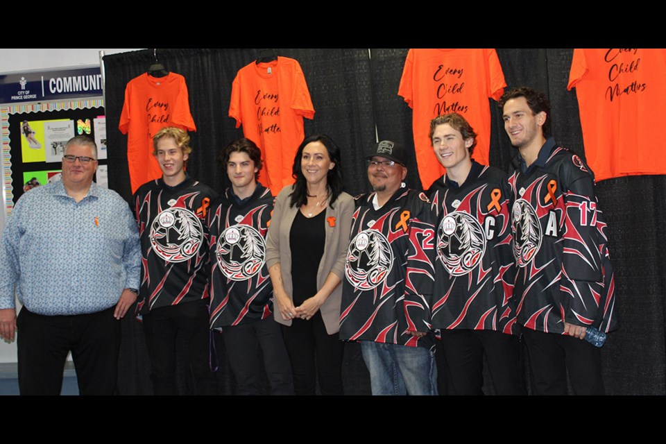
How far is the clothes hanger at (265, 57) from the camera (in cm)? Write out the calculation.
Opposite edges: (256, 58), (277, 56)
Physical span ≈ 14.5 cm
Span in the image = sqrt((277 - 256)^2 + (58 - 56)^2) = 21 px
Focal length ≈ 540 px
Distance from the camera = focal length * physical span / span in the image = 540 * 14.5 / 21 = 372.9 cm
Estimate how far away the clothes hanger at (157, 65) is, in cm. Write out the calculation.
Opposite edges: (153, 49), (166, 75)
Physical span ≈ 21.3 cm
Span in the image = sqrt((166 - 153)^2 + (75 - 49)^2) = 29 px
Distance from the camera = focal length * physical span / span in the image = 540 * 21.3 / 29 = 396.6 cm
